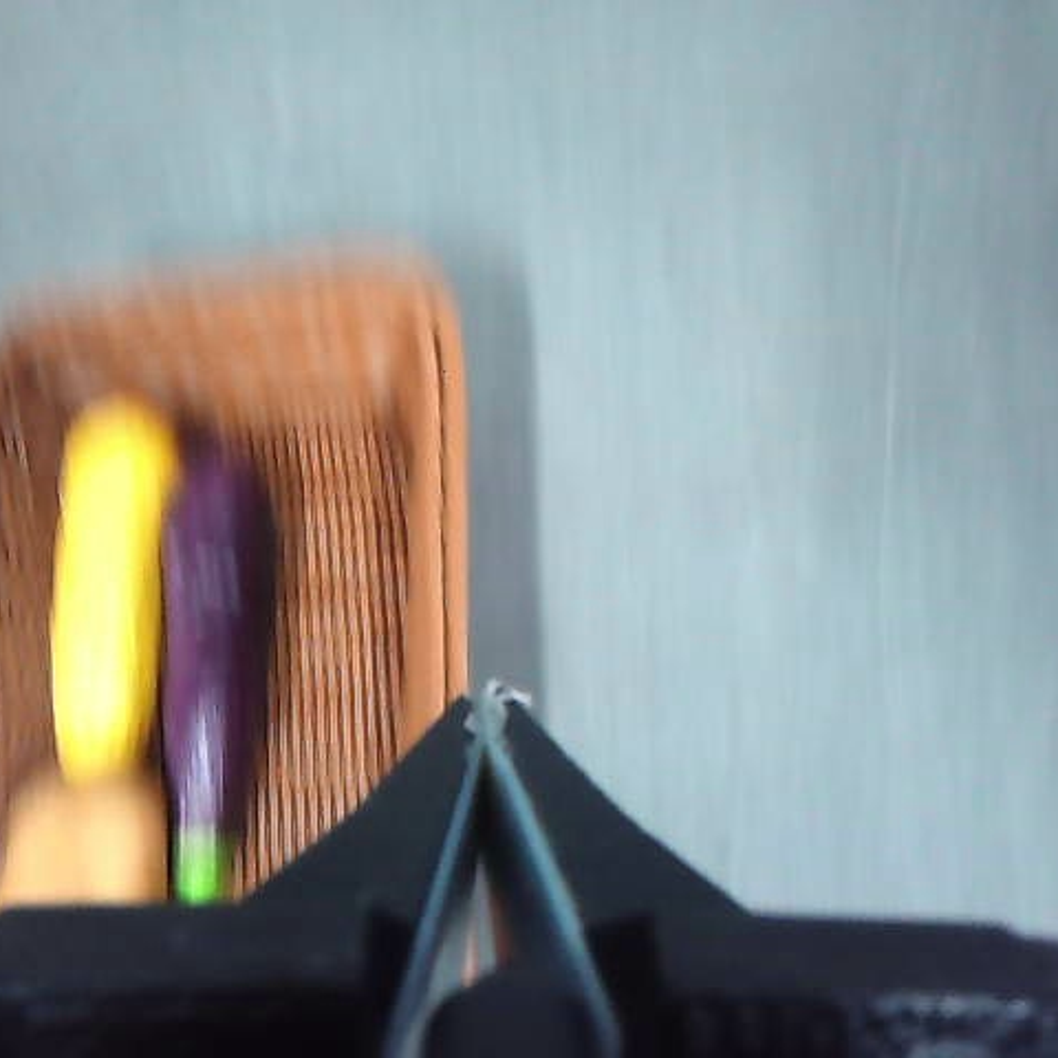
- the yellow corn cob near (117, 457) breadth: 3.8 cm.
- measured depth of the purple eggplant: 36.4 cm.
- estimated depth of the yellow corn cob near (117, 457): 37.8 cm.
- 3D distance between the basket near (318, 369) and the purple eggplant near (221, 519): 8.2 cm.
